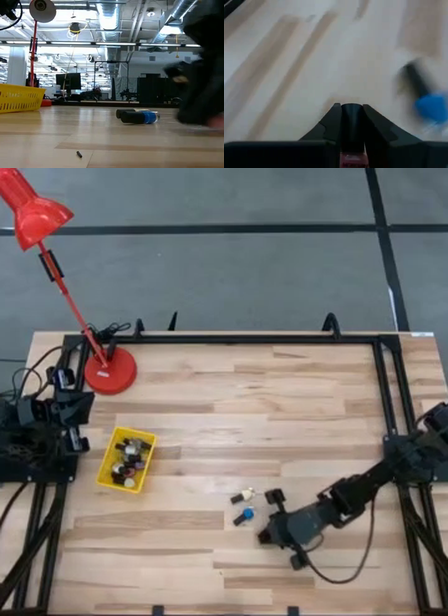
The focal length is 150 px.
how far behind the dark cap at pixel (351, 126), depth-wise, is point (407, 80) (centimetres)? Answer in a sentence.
With the dark cap at pixel (351, 126) set to zero depth, point (407, 80) sits at 5.1cm.
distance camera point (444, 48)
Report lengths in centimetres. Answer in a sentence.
Seen from the camera, point (444, 48) lies at a depth of 16.1cm.
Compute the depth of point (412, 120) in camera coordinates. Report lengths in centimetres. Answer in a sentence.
The estimated depth of point (412, 120) from the camera is 12.2cm.
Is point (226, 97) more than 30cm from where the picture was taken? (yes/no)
no
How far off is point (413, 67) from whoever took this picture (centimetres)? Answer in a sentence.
The depth of point (413, 67) is 13.2cm.
